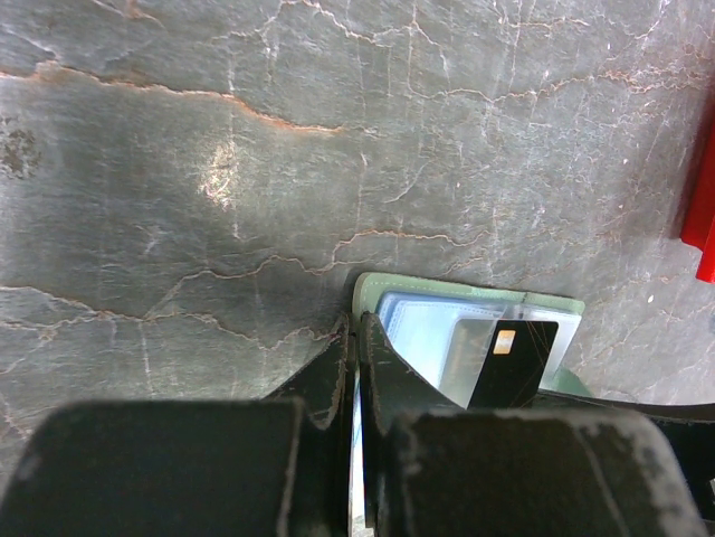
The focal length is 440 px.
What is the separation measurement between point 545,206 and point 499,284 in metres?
0.040

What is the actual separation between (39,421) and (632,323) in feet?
1.098

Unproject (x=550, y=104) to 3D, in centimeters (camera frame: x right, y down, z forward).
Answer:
(7.3, -6.5, 17.1)

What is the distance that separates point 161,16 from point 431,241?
0.107 m

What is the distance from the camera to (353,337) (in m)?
0.125

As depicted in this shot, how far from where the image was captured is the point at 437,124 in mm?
143

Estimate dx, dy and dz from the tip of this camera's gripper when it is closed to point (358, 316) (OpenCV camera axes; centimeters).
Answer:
(0.0, -0.4, 0.2)

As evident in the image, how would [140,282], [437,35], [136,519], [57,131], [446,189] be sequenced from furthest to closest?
[446,189] > [437,35] > [140,282] > [57,131] > [136,519]

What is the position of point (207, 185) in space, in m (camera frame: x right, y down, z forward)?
(-0.039, -0.021, 0.110)

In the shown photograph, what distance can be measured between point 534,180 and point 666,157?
117 millimetres

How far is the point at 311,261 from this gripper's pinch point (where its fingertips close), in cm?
3.0

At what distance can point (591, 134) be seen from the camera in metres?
0.194

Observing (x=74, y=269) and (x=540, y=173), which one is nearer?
(x=74, y=269)

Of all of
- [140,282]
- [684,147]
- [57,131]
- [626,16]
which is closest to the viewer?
[57,131]

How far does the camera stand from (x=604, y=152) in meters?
0.205

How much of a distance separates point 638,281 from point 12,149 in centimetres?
31.9

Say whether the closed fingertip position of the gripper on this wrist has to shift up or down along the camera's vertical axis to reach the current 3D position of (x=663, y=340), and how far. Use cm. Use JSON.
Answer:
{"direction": "down", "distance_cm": 3.9}

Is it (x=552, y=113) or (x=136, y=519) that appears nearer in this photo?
(x=136, y=519)

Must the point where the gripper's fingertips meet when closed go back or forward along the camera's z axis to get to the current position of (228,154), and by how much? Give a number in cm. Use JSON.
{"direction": "back", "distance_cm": 3.9}

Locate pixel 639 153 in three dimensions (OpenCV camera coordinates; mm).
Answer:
(142, -60, 224)

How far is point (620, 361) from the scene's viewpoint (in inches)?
12.54

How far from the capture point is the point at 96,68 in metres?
0.089

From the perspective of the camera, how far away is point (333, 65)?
11.6 centimetres

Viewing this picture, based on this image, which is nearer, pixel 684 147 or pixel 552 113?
pixel 552 113

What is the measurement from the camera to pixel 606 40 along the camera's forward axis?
0.578ft

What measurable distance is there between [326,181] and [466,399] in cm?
11.5

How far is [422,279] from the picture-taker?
0.542 ft
